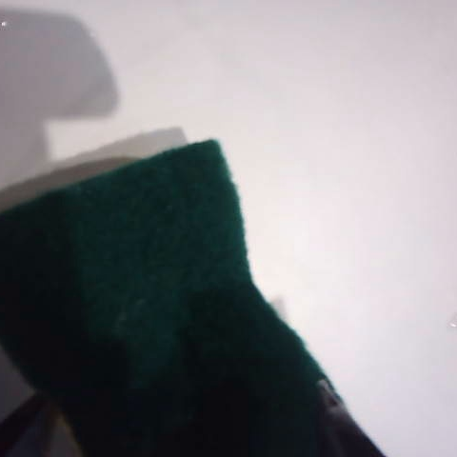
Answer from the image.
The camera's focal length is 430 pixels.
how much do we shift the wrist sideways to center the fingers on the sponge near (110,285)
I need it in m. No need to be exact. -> 0.02 m left, roughly.
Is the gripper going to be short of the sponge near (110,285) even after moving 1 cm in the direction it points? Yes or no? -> yes
